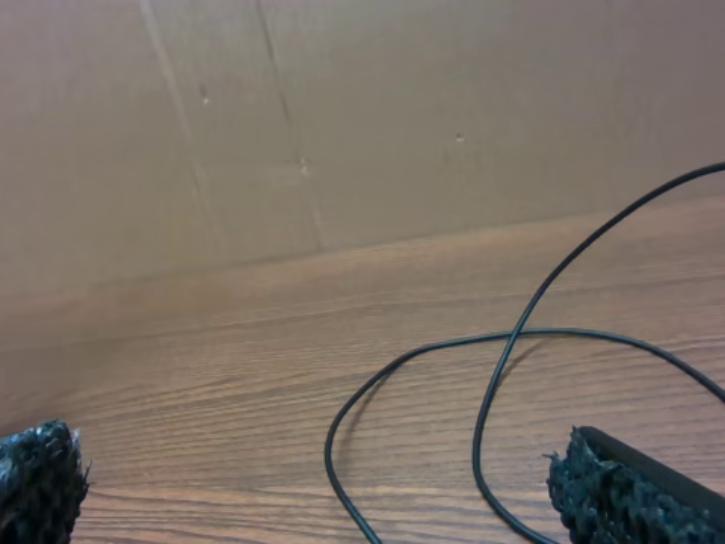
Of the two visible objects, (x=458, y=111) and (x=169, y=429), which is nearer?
(x=169, y=429)

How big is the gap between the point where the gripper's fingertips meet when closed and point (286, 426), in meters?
0.29

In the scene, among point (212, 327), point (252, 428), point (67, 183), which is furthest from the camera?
point (67, 183)

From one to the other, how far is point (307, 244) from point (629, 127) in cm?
39.8

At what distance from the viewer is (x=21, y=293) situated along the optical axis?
29.77 inches

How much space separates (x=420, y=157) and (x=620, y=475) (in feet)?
1.76

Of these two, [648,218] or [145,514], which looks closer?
[145,514]

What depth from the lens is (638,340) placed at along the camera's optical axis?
14.93 inches

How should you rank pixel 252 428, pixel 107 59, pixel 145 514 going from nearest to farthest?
pixel 145 514 → pixel 252 428 → pixel 107 59

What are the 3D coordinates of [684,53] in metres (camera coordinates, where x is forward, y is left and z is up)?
(0.511, -0.323, 0.220)

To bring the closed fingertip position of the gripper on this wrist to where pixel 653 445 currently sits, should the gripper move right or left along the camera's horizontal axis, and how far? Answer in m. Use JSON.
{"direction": "right", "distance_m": 0.177}

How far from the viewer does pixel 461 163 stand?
1.928 ft

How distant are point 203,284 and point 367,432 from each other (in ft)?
1.24

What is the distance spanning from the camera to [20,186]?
67.2cm

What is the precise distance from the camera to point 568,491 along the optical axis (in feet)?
0.32

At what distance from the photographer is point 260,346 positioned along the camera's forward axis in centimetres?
48.2

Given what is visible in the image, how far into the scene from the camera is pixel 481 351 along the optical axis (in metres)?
0.41

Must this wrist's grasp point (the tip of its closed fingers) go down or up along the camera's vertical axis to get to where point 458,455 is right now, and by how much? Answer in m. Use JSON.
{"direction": "down", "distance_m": 0.083}

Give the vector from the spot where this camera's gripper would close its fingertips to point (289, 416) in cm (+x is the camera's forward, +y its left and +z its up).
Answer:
(28.8, 5.1, -7.9)

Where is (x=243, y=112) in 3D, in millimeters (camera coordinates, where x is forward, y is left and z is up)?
(591, 146, 195)

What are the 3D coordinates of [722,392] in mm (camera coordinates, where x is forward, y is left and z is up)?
(320, -224, -75)

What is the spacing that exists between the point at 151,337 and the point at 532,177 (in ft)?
1.57

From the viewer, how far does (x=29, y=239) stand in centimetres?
70.9

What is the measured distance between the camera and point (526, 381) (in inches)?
14.45

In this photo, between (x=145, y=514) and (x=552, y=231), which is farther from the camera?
(x=552, y=231)

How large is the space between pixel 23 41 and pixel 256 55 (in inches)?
12.01

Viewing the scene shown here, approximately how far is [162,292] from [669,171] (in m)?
0.64
